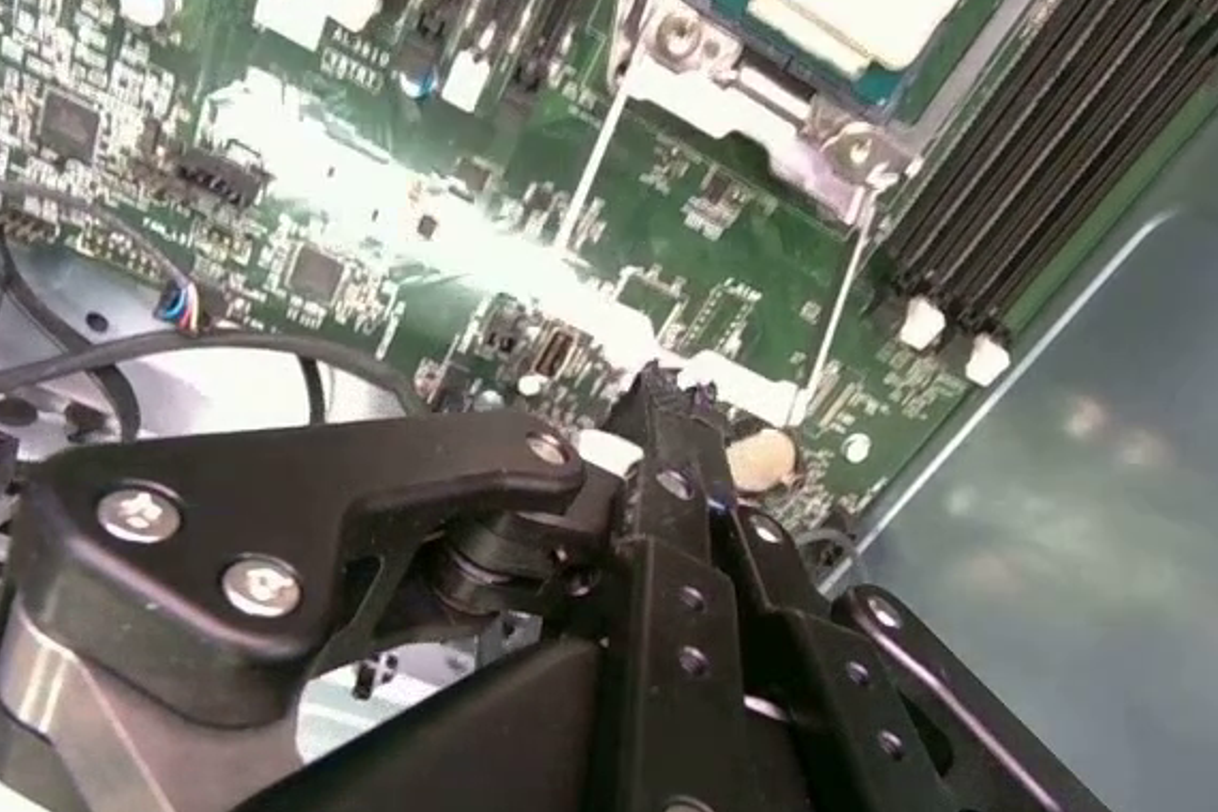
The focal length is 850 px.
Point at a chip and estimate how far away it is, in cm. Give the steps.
Position in the image: (71, 127)
Endpoints: (60, 154), (77, 104)
Size in pixels = √((77 − 60)² + (154 − 104)²) = 53 px
Physical size ≈ 1.2 cm
Distance from the camera = focal length × physical size ÷ size in pixels = 850 × 1.2 ÷ 53 = 19.2 cm
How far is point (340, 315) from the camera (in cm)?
20.9
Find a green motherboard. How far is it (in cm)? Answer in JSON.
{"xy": [276, 118], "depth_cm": 18.3}
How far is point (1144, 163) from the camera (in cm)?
19.2
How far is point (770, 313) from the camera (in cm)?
21.2
